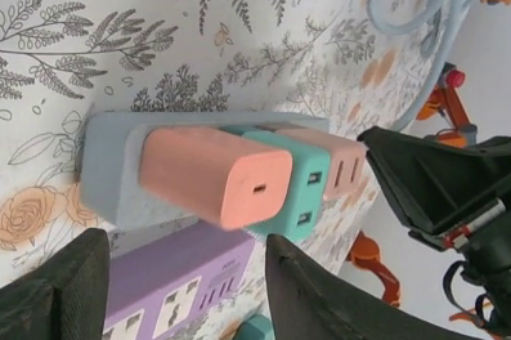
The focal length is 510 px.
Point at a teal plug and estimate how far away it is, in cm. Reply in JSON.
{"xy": [296, 191], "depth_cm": 20.6}
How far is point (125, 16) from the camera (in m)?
0.19
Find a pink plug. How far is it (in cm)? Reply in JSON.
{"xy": [213, 178], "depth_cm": 17.7}
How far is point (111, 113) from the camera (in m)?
0.21
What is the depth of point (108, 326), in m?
0.24
